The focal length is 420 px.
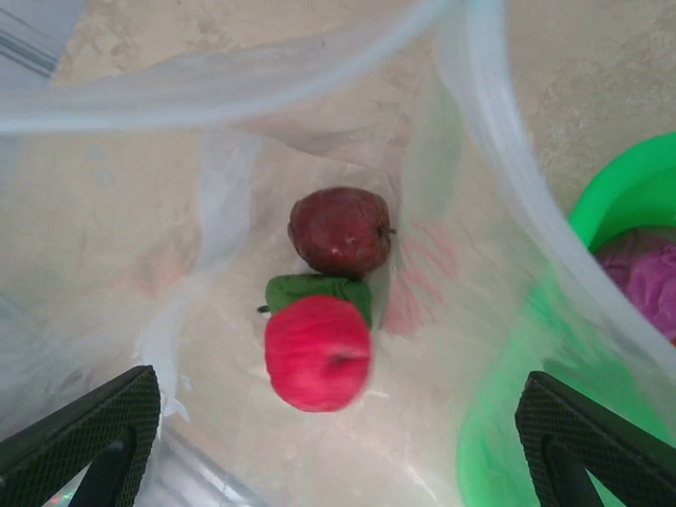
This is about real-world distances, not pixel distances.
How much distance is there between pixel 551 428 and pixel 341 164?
1.031 feet

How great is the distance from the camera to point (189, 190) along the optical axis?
0.413 metres

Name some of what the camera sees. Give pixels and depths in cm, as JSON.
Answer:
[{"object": "zip-top bag", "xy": [201, 201], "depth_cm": 40.8}, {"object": "maroon fruit", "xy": [340, 230], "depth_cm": 30.4}, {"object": "red fruit", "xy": [318, 354], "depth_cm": 24.3}]

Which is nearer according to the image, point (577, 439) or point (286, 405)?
point (577, 439)

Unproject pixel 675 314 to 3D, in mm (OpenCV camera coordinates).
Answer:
(198, 37, 240)

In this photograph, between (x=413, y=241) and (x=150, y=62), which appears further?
(x=150, y=62)

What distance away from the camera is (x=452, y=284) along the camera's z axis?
13.39 inches

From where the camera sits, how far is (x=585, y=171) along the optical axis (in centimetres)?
31.8

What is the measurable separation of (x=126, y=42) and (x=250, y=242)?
268 millimetres

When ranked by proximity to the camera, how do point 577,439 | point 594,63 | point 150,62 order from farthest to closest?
point 150,62 → point 594,63 → point 577,439

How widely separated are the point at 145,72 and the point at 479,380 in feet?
1.455

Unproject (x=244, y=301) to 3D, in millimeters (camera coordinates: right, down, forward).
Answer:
(-85, 47, 389)

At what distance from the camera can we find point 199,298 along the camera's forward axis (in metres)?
0.403

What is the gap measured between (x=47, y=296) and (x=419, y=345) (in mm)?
404

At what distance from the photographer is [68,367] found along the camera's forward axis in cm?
44.0

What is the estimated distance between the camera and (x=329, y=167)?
1.231 feet

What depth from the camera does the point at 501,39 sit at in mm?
342

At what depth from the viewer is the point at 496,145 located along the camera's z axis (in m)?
0.337
